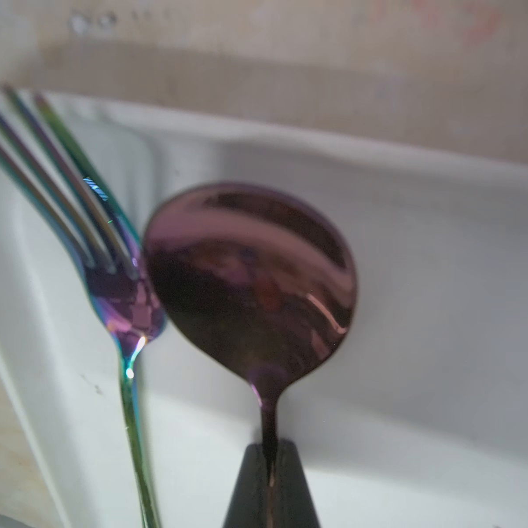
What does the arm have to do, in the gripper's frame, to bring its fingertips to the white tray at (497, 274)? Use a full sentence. From the current fingertip position, the white tray at (497, 274) is reached by moving 1.6 inches to the right, 2.5 inches up and 0.6 inches back.
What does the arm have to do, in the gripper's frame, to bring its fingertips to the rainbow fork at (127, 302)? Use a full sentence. From the current fingertip position, the rainbow fork at (127, 302) is reached by moving 1.4 inches to the left, 2.0 inches up and 0.1 inches back.
